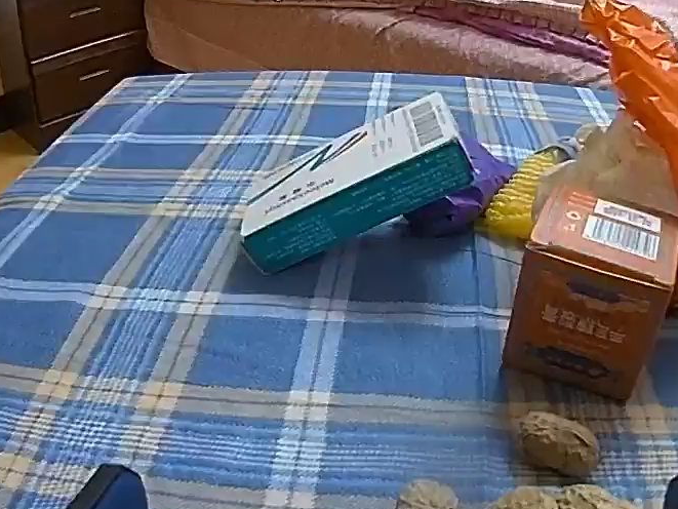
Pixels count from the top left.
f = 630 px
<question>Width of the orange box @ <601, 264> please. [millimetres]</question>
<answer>43 millimetres</answer>
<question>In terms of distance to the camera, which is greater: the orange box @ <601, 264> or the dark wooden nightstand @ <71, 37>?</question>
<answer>The dark wooden nightstand is the farther one.</answer>
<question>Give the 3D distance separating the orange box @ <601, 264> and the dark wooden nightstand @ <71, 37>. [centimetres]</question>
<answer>Best guess: 179.4 centimetres.</answer>
